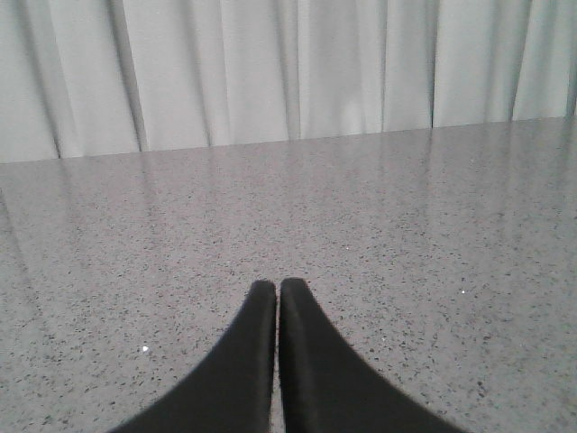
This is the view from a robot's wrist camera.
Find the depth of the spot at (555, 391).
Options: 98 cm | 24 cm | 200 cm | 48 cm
24 cm
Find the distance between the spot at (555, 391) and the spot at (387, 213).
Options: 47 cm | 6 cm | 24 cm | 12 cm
24 cm
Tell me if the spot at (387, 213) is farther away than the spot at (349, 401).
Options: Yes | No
Yes
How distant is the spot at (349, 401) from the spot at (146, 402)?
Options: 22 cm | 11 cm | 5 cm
22 cm
